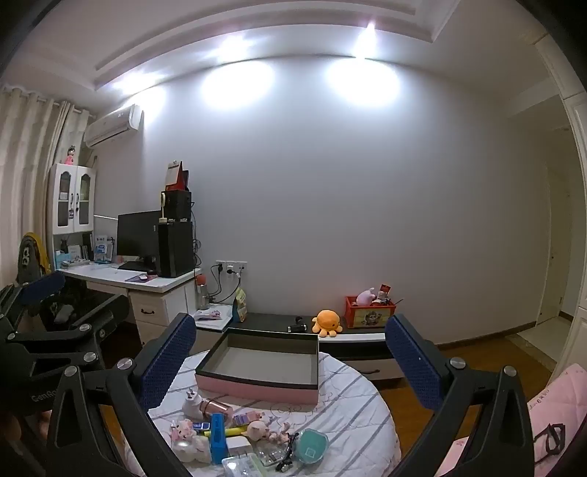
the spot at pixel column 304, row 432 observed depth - 0.28 metres
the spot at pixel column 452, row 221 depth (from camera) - 1.44 metres
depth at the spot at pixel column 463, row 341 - 1.52 metres
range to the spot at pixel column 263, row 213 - 1.56 metres
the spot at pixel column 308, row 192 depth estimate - 1.52 metres
